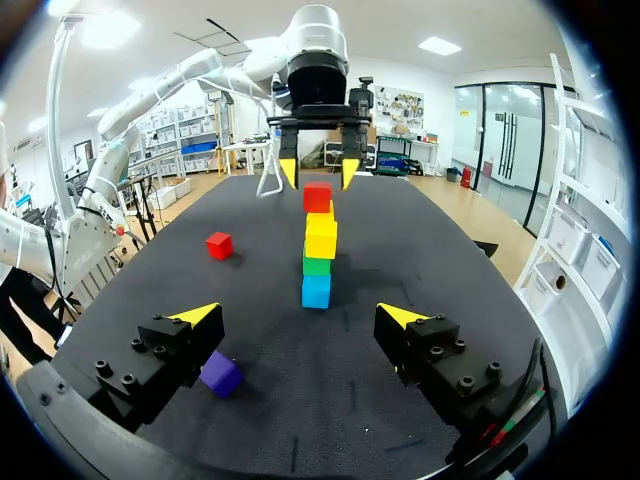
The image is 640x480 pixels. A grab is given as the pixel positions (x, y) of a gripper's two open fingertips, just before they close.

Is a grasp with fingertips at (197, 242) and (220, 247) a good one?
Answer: No

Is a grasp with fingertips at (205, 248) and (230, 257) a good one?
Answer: Yes

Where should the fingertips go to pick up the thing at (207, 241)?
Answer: [[205, 248], [235, 253]]

